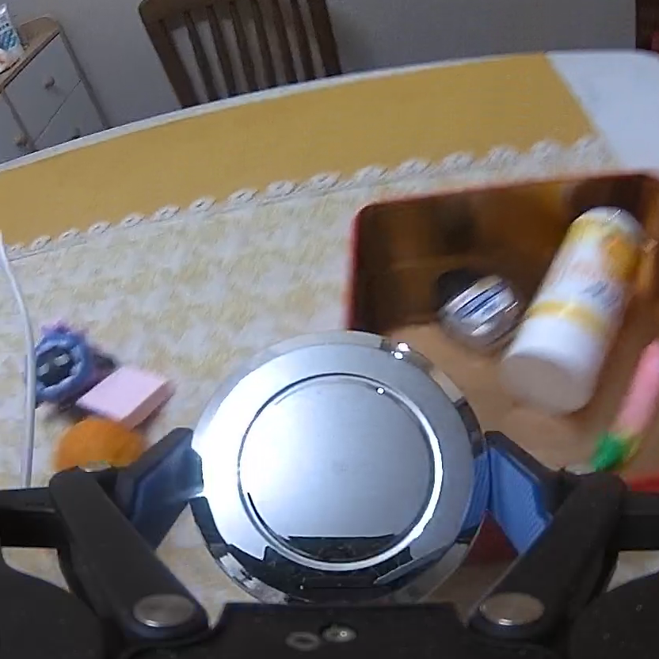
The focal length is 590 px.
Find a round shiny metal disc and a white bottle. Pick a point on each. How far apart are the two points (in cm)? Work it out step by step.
Round shiny metal disc: pixel (337, 450), depth ≈ 12.0 cm
White bottle: pixel (553, 361), depth ≈ 24.3 cm
Gap in the image plane ≈ 9.2 cm
Depth gap = 24.3 − 12.0 = 12.3 cm
Distance = √(gap in the image plane² + depth gap²) = √(9.2² + 12.3²) = 15.4 cm
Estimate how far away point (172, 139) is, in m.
0.567
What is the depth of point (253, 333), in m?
0.361
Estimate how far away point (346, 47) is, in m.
1.191
